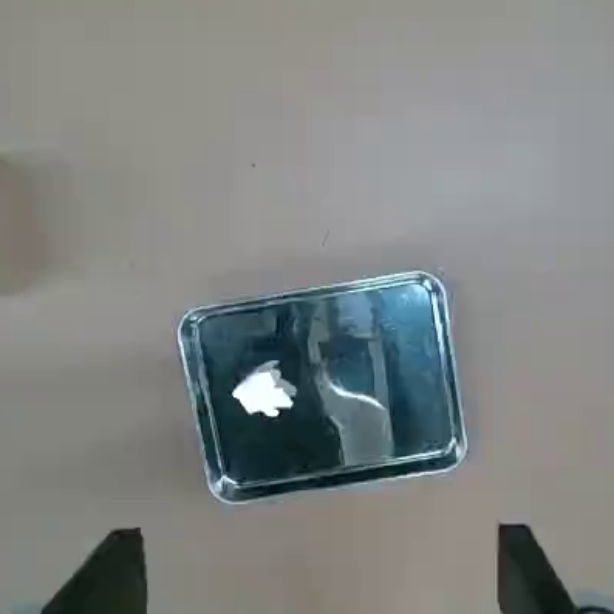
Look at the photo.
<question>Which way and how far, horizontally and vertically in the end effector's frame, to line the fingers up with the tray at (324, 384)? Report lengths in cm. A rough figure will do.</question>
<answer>3 centimeters left; 6 centimeters down</answer>
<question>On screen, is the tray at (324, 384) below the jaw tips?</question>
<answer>no</answer>
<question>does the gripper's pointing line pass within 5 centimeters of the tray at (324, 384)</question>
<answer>no</answer>
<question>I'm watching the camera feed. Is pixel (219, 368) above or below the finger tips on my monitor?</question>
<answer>above</answer>
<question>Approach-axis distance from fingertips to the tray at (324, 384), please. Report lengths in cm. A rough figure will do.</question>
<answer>44 centimeters</answer>
